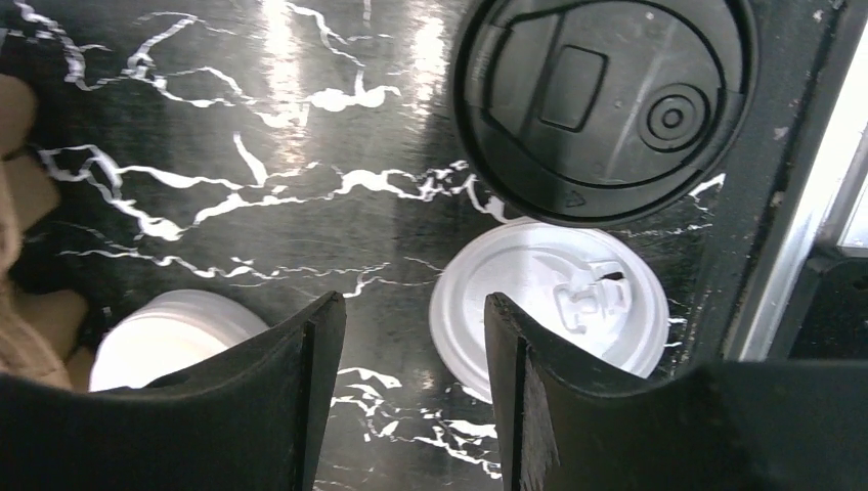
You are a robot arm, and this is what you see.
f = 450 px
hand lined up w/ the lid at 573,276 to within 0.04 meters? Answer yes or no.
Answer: No
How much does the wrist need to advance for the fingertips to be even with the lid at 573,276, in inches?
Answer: 1.1 inches
